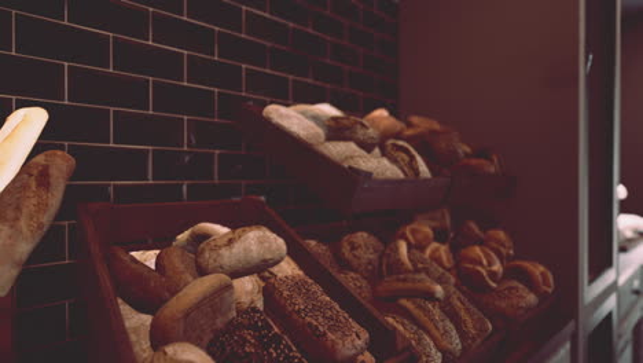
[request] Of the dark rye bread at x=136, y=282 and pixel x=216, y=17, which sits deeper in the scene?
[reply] pixel x=216, y=17
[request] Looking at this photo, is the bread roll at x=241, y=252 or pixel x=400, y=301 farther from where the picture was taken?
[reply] pixel x=400, y=301
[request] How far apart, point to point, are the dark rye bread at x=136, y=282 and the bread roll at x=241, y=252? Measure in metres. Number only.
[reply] 0.24
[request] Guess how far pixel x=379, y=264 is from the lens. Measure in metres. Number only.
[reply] 1.88
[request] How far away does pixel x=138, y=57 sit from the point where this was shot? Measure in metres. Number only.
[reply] 1.70
